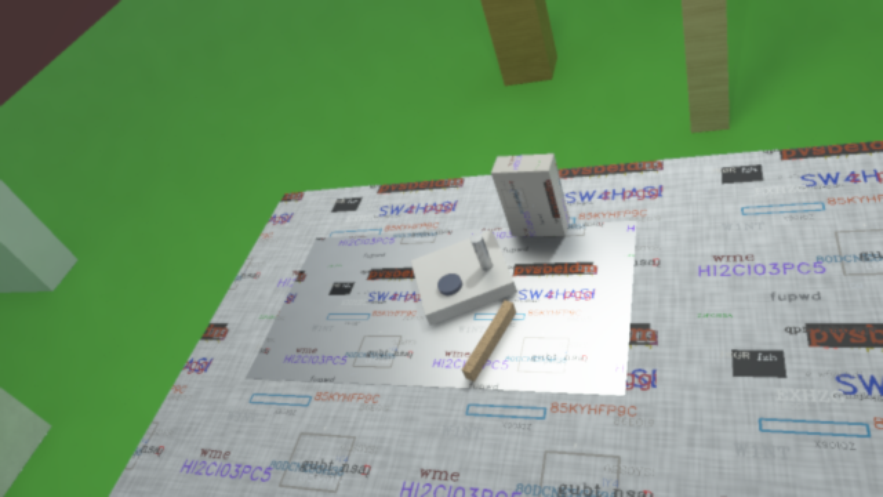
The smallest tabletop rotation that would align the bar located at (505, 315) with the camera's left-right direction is 58 degrees.
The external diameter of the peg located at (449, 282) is 2.9 cm.
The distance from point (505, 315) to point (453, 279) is 8.5 cm.
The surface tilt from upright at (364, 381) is 87 degrees.
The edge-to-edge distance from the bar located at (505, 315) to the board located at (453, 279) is 2.0 cm.
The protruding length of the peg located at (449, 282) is 0.7 cm.
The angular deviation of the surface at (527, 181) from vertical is 0 degrees.
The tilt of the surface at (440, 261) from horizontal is 0 degrees.
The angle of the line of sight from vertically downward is 49 degrees.
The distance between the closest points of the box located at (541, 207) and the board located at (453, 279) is 2.0 cm.
